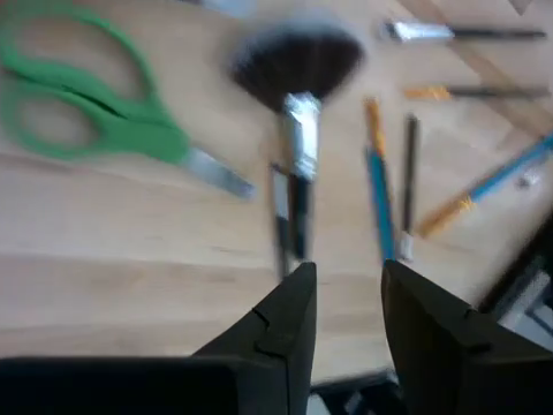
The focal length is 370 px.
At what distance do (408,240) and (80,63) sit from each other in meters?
0.26

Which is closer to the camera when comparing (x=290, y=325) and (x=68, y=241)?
(x=290, y=325)

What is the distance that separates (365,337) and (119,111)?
1.043ft

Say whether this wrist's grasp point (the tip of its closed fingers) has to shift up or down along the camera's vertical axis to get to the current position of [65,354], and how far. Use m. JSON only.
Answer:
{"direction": "down", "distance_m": 0.060}

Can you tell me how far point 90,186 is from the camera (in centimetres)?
17.3

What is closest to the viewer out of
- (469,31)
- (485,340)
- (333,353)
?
(485,340)

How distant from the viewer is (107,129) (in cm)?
15.6

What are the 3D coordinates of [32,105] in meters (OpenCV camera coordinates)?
(-0.089, -0.038, 0.147)

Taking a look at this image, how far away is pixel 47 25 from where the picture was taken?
0.445 ft

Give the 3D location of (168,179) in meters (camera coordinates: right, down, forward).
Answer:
(-0.052, -0.014, 0.188)

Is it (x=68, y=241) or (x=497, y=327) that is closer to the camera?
(x=497, y=327)

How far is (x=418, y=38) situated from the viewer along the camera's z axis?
206 millimetres

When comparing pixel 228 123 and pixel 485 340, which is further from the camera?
pixel 228 123

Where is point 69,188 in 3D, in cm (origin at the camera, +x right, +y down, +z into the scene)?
(-8.8, -0.8, 16.9)

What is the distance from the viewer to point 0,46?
133 mm

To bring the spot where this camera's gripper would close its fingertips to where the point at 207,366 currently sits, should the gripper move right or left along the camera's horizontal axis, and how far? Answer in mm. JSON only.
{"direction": "left", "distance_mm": 28}

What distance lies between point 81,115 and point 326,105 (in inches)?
4.62

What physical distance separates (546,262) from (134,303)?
479 millimetres

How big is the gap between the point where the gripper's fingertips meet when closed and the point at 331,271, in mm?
183

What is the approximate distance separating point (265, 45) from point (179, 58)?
0.04m

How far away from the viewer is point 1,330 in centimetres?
19.0

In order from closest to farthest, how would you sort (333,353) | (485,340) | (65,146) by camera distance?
1. (485,340)
2. (65,146)
3. (333,353)

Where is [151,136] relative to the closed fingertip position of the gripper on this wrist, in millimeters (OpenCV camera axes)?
(-74, -50, 58)

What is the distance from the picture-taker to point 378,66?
0.21m

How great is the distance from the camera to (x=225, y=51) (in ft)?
0.54

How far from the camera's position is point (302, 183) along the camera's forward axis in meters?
0.22

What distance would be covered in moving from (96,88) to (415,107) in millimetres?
181
